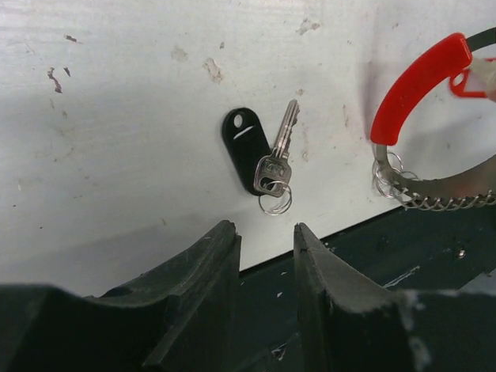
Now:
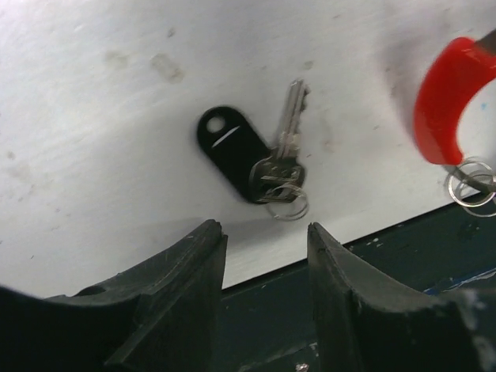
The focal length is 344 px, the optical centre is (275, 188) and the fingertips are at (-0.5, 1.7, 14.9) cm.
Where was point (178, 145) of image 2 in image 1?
[207, 132]
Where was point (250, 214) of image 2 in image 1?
[245, 205]
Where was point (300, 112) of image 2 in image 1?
[292, 125]
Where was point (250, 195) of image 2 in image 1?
[252, 186]
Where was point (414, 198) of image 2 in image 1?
[352, 208]
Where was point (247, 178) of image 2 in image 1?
[254, 169]
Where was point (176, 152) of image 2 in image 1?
[204, 138]
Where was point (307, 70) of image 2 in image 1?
[300, 95]
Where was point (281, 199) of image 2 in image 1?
[273, 193]
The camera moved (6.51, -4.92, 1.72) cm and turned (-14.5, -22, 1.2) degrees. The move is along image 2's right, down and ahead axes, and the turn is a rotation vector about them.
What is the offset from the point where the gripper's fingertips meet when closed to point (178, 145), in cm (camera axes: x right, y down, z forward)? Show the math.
In image 1: (207, 132)
Lens distortion: small
Without the rotation = (207, 132) rotated by (14.5, 22, -1.2) degrees = (339, 36)
Parallax in x = 339 − 178 = 161 px
Pixels from centre = 339 − 275 = 64 px
Depth = (focal length × move right − pixels from centre × move ahead) / parallax = (344 × 6.51 − 64 × 1.72) / 161 = (2239.44 − 110.08) / 161 = 2129.36 / 161 = 13.2 cm
Right of the camera = (x − centre x) × depth / focal length = (178 − 275) × 13.2 / 344 = -3.7 cm
Down from the camera = (y − centre y) × depth / focal length = (145 − 188) × 13.2 / 344 = -1.7 cm
From the fingertips = (right, down, depth) − fingertips = (-3.7, -1.7, 13.2) − (-0.5, 1.7, 14.9) = (-3.2, -3.4, -1.7) cm
Is that point where the fingertips would close? no
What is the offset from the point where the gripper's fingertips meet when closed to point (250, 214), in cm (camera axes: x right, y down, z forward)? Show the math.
In image 1: (245, 205)
Lens distortion: small
Without the rotation = (245, 205) rotated by (14.5, 22, -1.2) degrees = (381, 114)
Parallax in x = 381 − 250 = 131 px
Pixels from centre = 381 − 275 = 106 px
Depth = (focal length × move right − pixels from centre × move ahead) / parallax = (344 × 6.51 − 106 × 1.72) / 131 = (2239.44 − 182.32) / 131 = 2057.12 / 131 = 15.7 cm
Right of the camera = (x − centre x) × depth / focal length = (250 − 275) × 15.7 / 344 = -1.1 cm
Down from the camera = (y − centre y) × depth / focal length = (214 − 188) × 15.7 / 344 = 1.2 cm
From the fingertips = (right, down, depth) − fingertips = (-1.1, 1.2, 15.7) − (-0.5, 1.7, 14.9) = (-0.6, -0.5, 0.8) cm
Is that point where the fingertips would close? maybe
